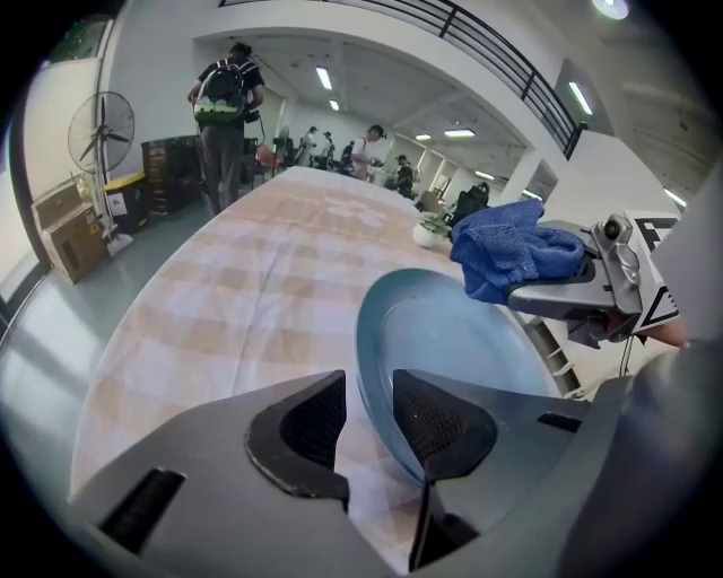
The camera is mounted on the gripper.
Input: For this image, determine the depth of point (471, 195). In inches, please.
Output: 78.9
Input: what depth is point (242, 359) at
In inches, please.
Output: 4.3
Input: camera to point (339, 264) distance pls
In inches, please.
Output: 9.2
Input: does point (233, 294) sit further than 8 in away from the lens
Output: no
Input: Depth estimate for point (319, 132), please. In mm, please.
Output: 4042
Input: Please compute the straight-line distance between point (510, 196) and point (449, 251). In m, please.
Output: 3.218
